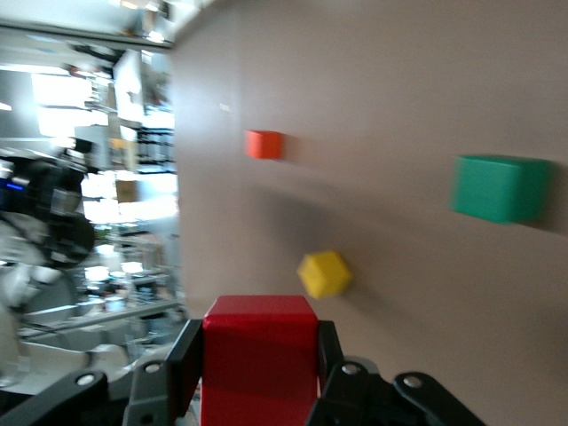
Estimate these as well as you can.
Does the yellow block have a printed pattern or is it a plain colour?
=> Plain colour, no printed pattern
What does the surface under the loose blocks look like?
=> A plain brownish-grey tabletop
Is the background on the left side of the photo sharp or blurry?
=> Blurry, with bright glare
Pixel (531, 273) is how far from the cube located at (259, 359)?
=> 270 millimeters.
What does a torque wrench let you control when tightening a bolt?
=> How much turning force is applied
